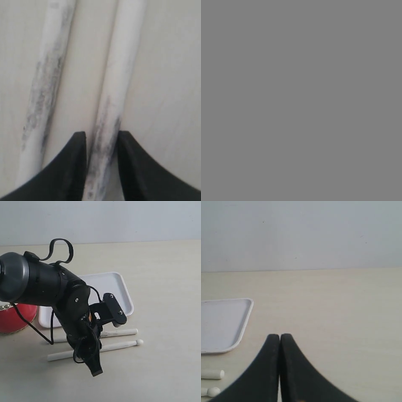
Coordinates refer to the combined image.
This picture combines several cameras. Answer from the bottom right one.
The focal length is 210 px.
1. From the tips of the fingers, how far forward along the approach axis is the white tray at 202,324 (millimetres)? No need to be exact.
About 329 mm.
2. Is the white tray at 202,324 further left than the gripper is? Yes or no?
Yes.
